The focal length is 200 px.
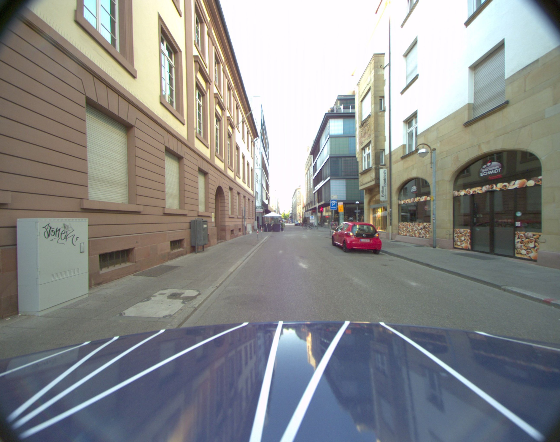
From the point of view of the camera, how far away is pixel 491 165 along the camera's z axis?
696 centimetres

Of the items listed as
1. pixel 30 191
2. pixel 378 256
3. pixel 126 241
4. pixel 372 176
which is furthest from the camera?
pixel 372 176

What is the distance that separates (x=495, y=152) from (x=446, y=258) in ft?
13.0

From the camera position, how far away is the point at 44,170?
3.41 m

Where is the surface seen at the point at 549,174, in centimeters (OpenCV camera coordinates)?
(722, -130, 528)

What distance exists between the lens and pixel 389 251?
980cm

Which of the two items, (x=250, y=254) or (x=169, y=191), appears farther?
(x=250, y=254)

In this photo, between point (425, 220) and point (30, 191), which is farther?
point (425, 220)

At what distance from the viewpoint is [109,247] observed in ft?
15.1

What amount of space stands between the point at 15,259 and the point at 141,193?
3.13m

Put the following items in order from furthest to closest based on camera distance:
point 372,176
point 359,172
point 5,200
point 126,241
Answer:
point 359,172
point 372,176
point 126,241
point 5,200

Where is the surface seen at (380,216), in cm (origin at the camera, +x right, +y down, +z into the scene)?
(798, -56, 1577)

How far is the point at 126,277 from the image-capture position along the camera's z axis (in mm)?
5062

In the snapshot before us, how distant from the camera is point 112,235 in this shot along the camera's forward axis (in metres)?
4.73

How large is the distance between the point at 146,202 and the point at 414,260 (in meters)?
9.66

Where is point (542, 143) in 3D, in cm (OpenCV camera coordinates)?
(722, -220, 543)

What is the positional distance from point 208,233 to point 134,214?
534cm

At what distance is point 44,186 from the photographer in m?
3.40

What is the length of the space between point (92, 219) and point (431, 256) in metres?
11.1

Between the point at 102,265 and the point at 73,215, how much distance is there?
4.59 feet

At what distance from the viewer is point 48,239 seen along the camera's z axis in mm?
3104

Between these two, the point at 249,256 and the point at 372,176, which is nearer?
the point at 249,256

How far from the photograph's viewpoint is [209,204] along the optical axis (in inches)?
429
